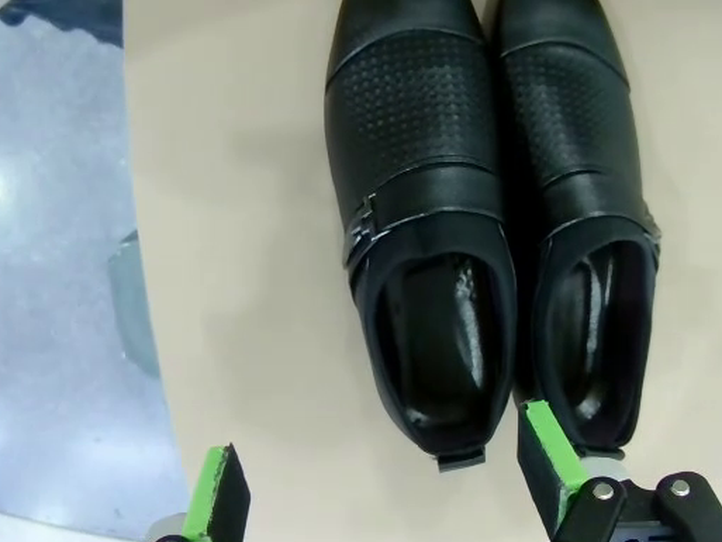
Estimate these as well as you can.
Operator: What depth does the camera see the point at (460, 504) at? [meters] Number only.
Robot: 0.350
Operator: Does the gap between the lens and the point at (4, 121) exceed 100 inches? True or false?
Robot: False
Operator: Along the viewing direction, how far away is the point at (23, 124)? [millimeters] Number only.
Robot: 1151
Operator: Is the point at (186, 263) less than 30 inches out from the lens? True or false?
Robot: True
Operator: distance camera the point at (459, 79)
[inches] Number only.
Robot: 8.9
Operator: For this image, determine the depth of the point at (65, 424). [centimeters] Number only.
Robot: 138.6
